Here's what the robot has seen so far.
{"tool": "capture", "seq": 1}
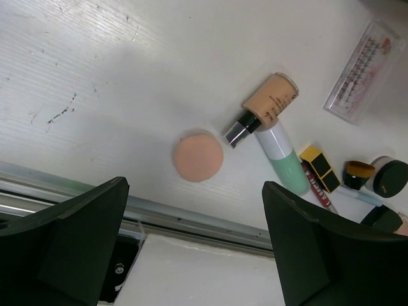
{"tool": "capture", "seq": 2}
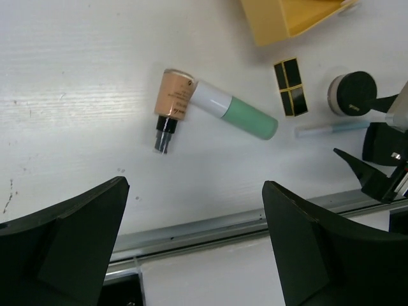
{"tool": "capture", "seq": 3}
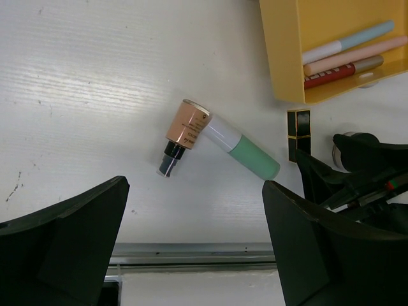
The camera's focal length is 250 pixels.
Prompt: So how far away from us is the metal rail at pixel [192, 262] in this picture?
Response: 0.369 metres

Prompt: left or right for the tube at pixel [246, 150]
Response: right

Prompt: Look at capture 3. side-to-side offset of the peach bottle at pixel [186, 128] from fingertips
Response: left: 0.015 metres

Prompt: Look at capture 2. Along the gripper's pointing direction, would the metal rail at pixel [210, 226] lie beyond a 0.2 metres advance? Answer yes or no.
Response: no

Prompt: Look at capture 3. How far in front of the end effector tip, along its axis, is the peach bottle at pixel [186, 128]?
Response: 0.127 metres

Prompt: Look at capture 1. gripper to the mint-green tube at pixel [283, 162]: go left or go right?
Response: right

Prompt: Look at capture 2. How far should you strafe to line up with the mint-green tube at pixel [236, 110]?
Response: right: 0.043 metres

